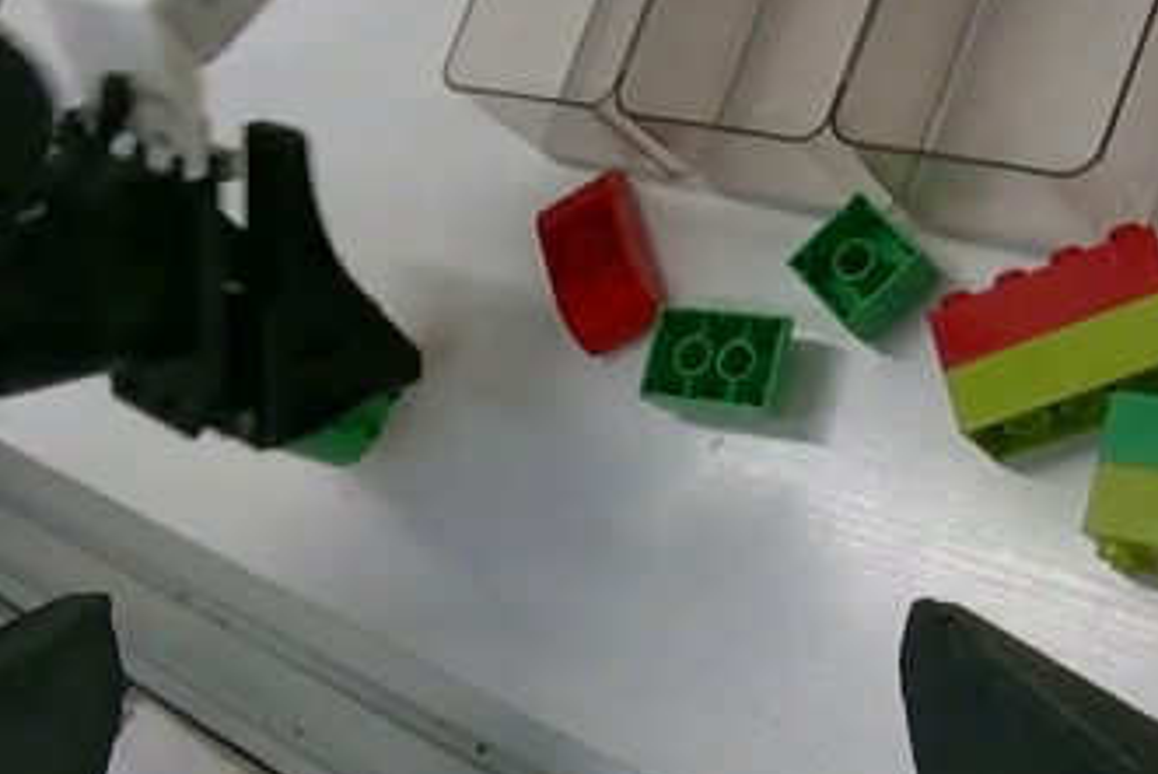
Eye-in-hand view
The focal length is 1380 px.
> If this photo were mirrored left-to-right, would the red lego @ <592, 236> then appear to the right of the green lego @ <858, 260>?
yes
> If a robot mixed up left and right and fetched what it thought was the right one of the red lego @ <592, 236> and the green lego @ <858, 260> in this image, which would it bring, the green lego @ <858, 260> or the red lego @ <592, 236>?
the red lego
